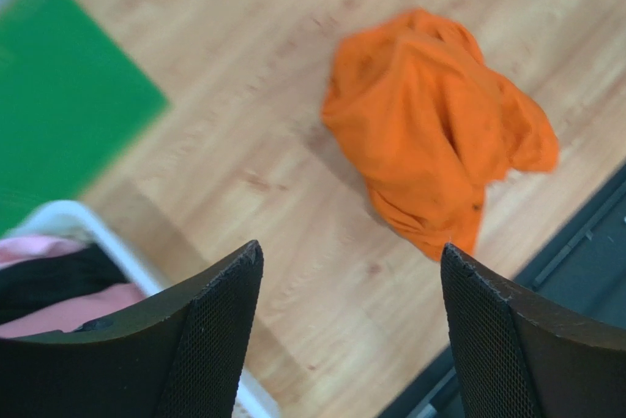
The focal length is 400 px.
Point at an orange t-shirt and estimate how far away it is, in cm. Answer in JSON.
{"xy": [433, 124], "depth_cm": 37.3}
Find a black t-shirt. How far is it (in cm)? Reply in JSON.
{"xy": [38, 285], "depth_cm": 36.0}
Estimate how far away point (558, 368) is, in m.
0.063
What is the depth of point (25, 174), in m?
0.490
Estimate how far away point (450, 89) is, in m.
0.368
